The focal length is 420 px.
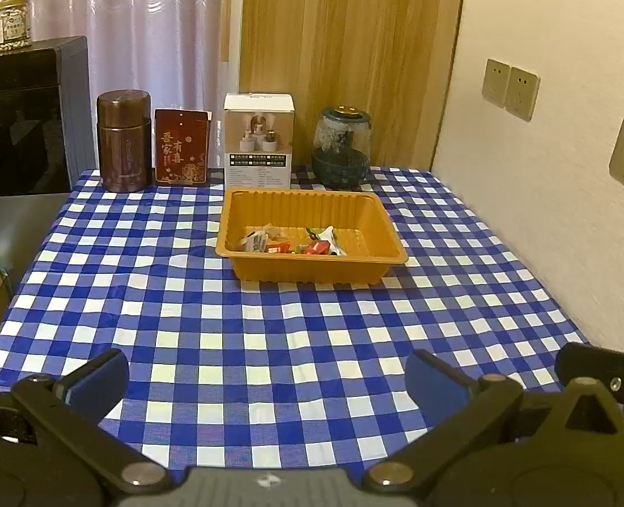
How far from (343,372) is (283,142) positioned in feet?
1.573

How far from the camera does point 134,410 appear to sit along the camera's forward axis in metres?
0.404

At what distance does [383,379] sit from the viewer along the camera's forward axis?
49.5cm

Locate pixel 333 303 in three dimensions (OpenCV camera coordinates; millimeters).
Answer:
(31, 71, 606)

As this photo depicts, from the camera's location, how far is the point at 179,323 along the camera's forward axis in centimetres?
52.9

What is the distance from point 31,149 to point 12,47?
0.929ft

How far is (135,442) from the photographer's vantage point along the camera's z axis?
37.1 cm

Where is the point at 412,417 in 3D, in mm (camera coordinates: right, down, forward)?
(118, 185, 449)

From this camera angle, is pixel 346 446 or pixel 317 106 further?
pixel 317 106

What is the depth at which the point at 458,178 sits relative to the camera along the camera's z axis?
96.9cm

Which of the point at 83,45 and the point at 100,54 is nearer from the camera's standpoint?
the point at 83,45

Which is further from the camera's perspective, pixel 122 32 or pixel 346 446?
pixel 122 32

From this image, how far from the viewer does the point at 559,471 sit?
2.20 inches

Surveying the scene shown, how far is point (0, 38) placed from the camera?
0.754 m

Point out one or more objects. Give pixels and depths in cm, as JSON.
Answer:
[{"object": "ribbed orange plastic tray", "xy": [357, 270], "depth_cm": 61.9}, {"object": "snacks", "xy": [318, 248], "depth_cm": 63.9}]

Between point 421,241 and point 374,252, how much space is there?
129 millimetres

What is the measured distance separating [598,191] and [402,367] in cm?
42.7

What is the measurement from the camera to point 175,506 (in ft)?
0.167
